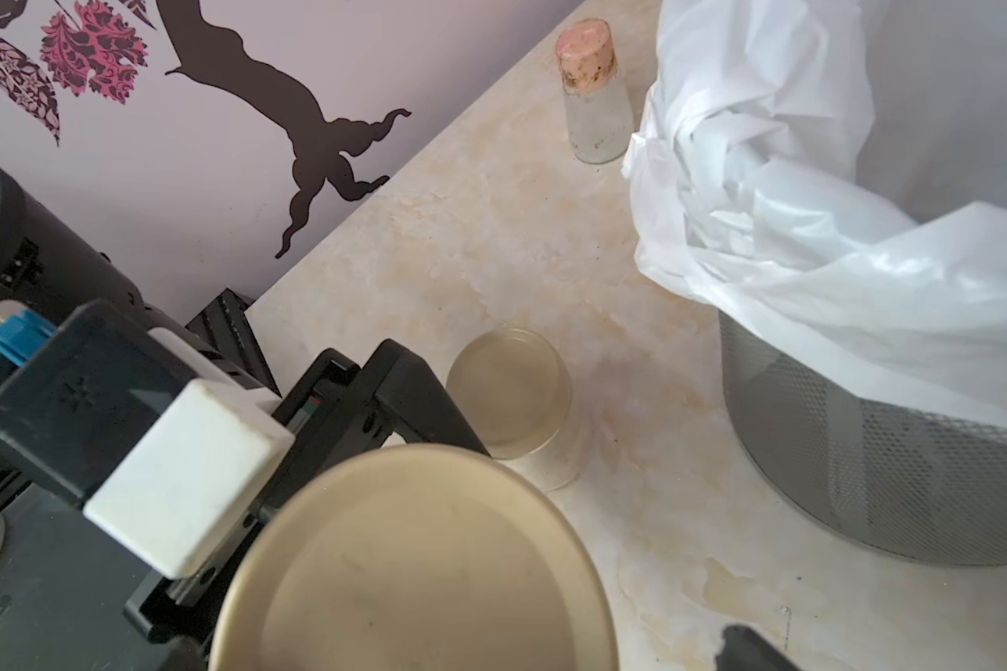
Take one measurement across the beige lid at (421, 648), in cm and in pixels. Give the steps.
Real size ~ 8.0 cm
Edges: (212, 648), (615, 648)
Size in the image = 615 - 212 = 403 px
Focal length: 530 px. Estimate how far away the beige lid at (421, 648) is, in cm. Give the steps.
Distance from the camera = focal length * real size / size in the image = 530 * 8.0 / 403 = 10.5 cm
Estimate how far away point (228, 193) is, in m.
0.64
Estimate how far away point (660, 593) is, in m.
0.36
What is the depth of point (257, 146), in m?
0.63
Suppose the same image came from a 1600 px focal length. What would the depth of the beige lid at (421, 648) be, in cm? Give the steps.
Distance from the camera = focal length * real size / size in the image = 1600 * 8.0 / 403 = 31.8 cm
